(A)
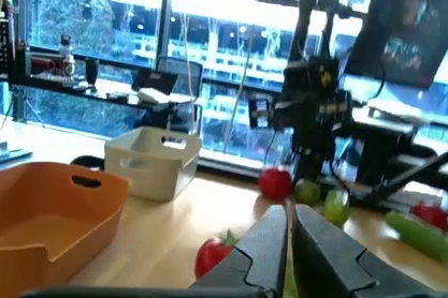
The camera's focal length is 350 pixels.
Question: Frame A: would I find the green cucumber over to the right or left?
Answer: right

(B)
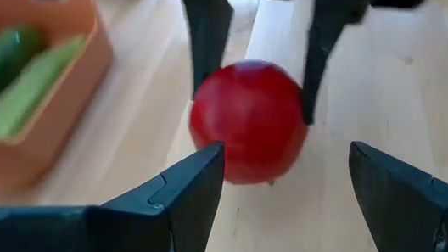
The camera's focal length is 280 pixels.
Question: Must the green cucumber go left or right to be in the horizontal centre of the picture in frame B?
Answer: right

